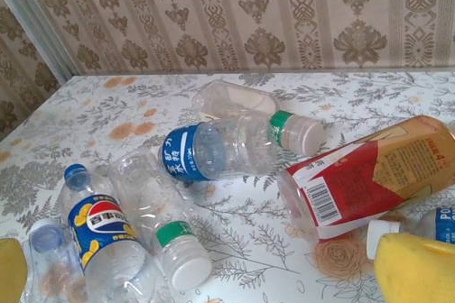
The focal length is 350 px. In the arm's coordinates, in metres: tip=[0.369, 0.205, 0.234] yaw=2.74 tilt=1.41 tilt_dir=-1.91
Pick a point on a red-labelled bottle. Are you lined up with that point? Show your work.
Red-labelled bottle: pixel (356, 178)
Where the gripper would land if lowered vertically: below the image
Gap right in the image ≈ 0.081 m
Gap up in the image ≈ 0.143 m
Image right, in the arm's axes = (cos(yaw), sin(yaw)) = (cos(2.74), sin(2.74)) = (-0.920, 0.391)
Image up, in the arm's axes = (-sin(yaw), cos(yaw)) = (-0.391, -0.920)
Move = gap right · image right + gap up · image up = 0.081 · (-0.920, 0.391) + 0.143 · (-0.391, -0.920) = (-0.130, -0.100) m
New position = tip + move = (0.369, 0.205) + (-0.130, -0.100) = (0.239, 0.105) m
Distance to move = √((-0.130)² + (-0.100)²) = 0.164 m
Lined up (within 0.02 m)? 0.164 ≥ 0.02, so no
